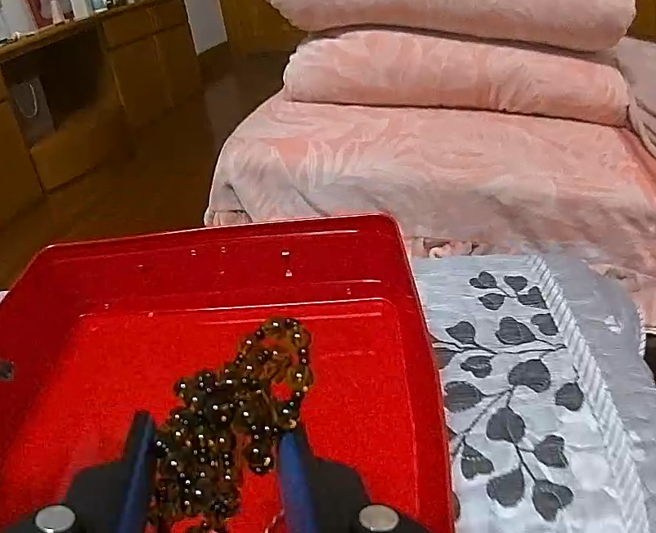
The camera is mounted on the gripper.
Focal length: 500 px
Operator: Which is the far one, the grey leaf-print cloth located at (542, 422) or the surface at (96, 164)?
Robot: Farther: the surface at (96, 164)
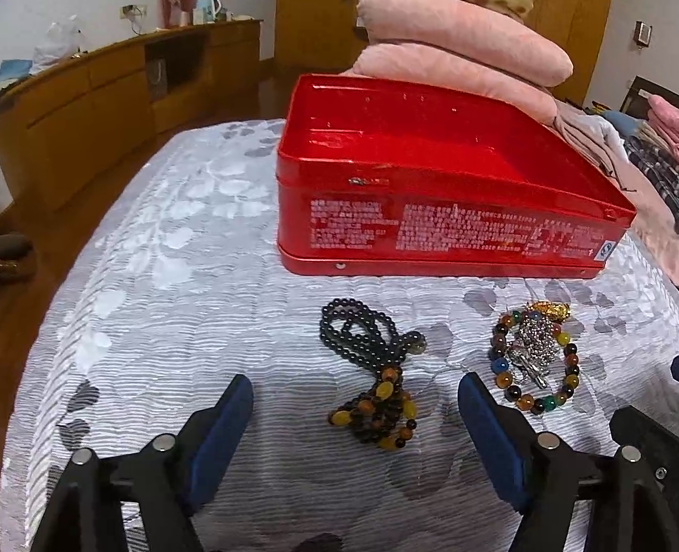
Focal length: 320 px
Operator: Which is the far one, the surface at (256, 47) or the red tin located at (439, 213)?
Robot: Farther: the surface at (256, 47)
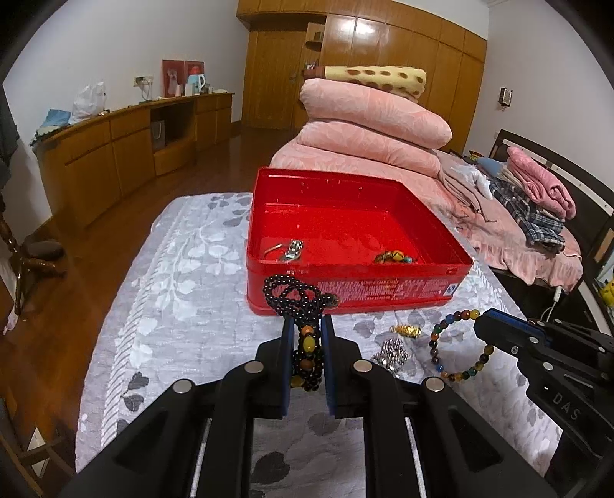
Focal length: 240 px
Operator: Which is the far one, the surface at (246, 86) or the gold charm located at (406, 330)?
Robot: Farther: the surface at (246, 86)
